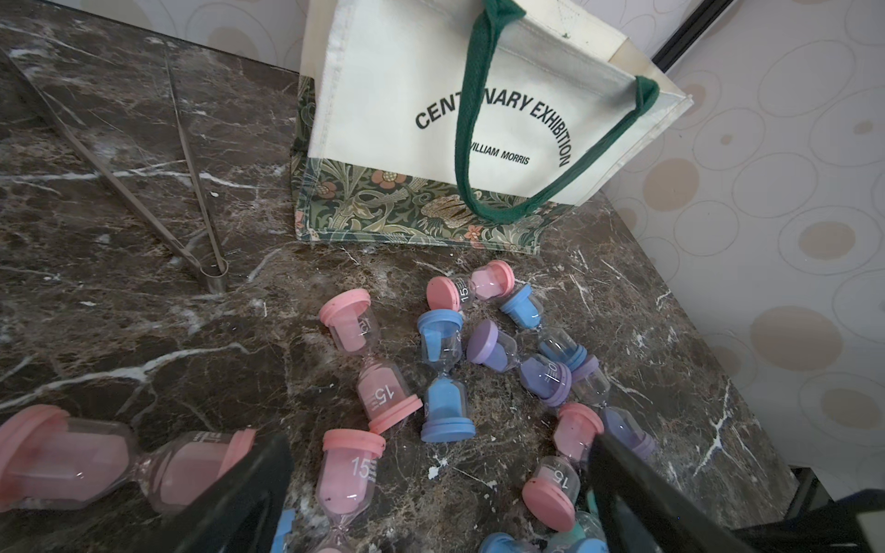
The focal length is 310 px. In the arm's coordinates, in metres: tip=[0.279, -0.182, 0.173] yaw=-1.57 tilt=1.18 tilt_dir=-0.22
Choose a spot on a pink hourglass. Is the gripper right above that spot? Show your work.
Pink hourglass: at (351, 473)
Where the gripper would land: (341, 490)
Offset right in the image ~ 0.005 m
Offset up in the image ~ 0.008 m
Image right, in the arm's axes = (cos(yaw), sin(yaw)) = (cos(-1.57), sin(-1.57)) = (0.001, -1.000)
Image up, in the arm's axes = (-sin(yaw), cos(yaw)) = (1.000, 0.001)
Move = offset right * image right + offset up * image up = 0.005 * (0.001, -1.000) + 0.008 * (1.000, 0.001) = (0.008, -0.005) m
Goal = tip + move = (0.279, -0.182) + (0.008, -0.005) = (0.287, -0.187) m
Distance to move = sqrt(0.008**2 + (-0.005)**2) = 0.009 m
Lined up (within 0.02 m)? 0.009 < 0.02, so yes
